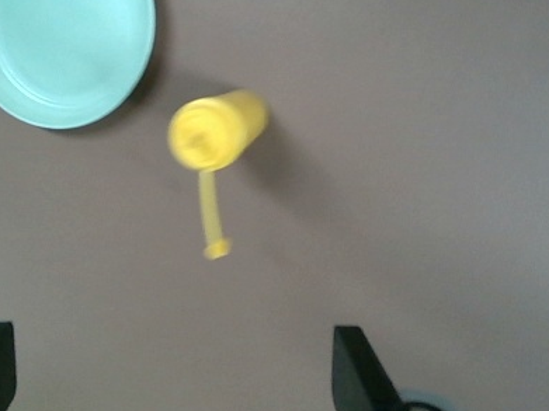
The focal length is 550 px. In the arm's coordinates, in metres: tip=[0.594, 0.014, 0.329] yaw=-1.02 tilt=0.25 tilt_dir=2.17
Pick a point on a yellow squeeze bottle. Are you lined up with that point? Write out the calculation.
Yellow squeeze bottle: at (212, 129)
Spot straight below the gripper: (291, 161)
Error right in the image ≈ -0.035 m
Error up in the image ≈ 0.043 m
Image right, in the arm's axes = (cos(yaw), sin(yaw)) = (cos(-1.02), sin(-1.02)) = (0.523, -0.852)
Image up, in the arm's axes = (-sin(yaw), cos(yaw)) = (0.852, 0.523)
Move = error right · image right + error up · image up = -0.035 · (0.523, -0.852) + 0.043 · (0.852, 0.523) = (0.018, 0.052) m
Goal = tip + move = (0.594, 0.014) + (0.018, 0.052) = (0.612, 0.066) m
Distance to move = √(0.018² + 0.052²) = 0.055 m
Lined up (within 0.02 m)? 0.055 ≥ 0.02, so no
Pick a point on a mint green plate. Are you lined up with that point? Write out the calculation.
Mint green plate: at (56, 4)
Spot straight below the gripper: (291, 161)
Error right in the image ≈ -0.221 m
Error up in the image ≈ 0.143 m
Image right, in the arm's axes = (cos(yaw), sin(yaw)) = (cos(-1.02), sin(-1.02)) = (0.523, -0.852)
Image up, in the arm's axes = (-sin(yaw), cos(yaw)) = (0.852, 0.523)
Move = error right · image right + error up · image up = -0.221 · (0.523, -0.852) + 0.143 · (0.852, 0.523) = (0.006, 0.263) m
Goal = tip + move = (0.594, 0.014) + (0.006, 0.263) = (0.600, 0.277) m
Distance to move = √(0.006² + 0.263²) = 0.263 m
Lined up (within 0.02 m)? 0.263 ≥ 0.02, so no
